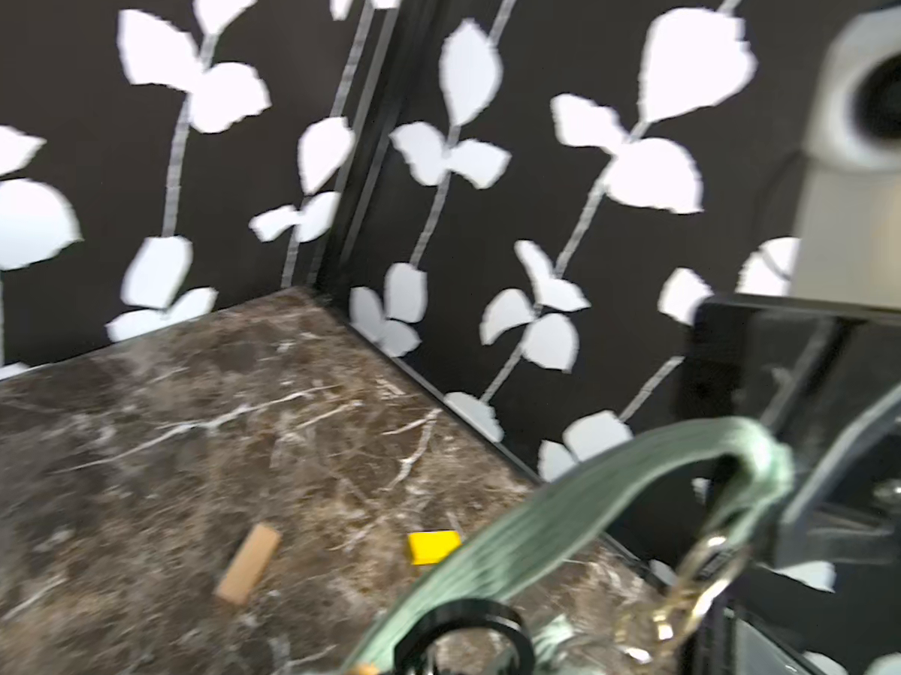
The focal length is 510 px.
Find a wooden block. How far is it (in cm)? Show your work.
Pixel: (249, 562)
Edges: (228, 600), (269, 526)
Size in the image = sqrt((269 - 228)^2 + (600 - 526)^2) = 85 px
Real size ≈ 7.1 cm
Depth = focal length * real size / size in the image = 510 * 7.1 / 85 = 42.6 cm
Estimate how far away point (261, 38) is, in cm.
50.9
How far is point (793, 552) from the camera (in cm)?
11.4
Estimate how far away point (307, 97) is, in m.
0.601
